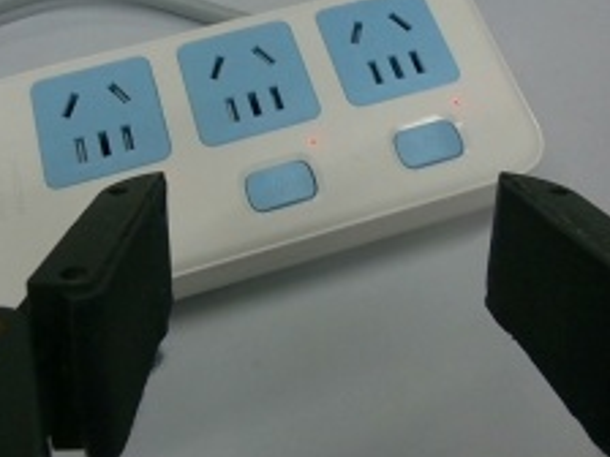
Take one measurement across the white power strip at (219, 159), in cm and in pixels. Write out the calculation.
True size ≈ 7.2 cm
Opposite edges: (188, 34), (248, 275)
Size in pixels = √((248 - 188)² + (275 - 34)²) = 248 px
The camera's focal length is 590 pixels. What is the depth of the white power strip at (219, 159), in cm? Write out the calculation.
Distance = focal length × true size / size in pixels = 590 × 7.2 / 248 = 17.1 cm
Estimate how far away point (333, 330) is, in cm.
17.1
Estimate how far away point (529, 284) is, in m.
0.089
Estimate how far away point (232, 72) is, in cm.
16.9
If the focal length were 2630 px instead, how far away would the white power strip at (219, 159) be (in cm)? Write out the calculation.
Distance = focal length × true size / size in pixels = 2630 × 7.2 / 248 = 76.4 cm
